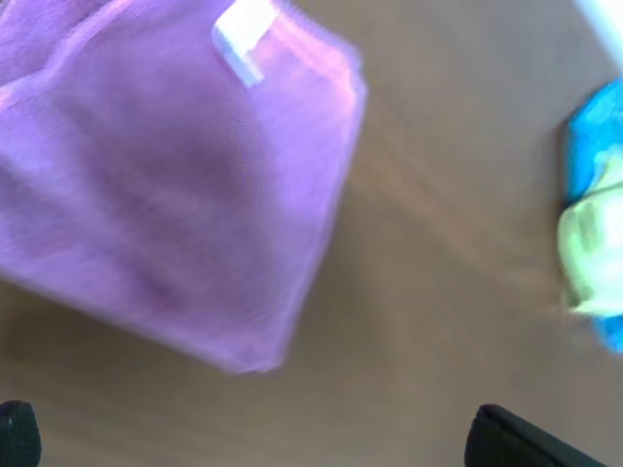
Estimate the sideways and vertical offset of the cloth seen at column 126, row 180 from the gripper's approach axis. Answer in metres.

0.044 m to the left / 0.022 m up

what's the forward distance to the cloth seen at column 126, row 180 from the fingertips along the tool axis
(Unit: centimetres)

About 9.9 cm

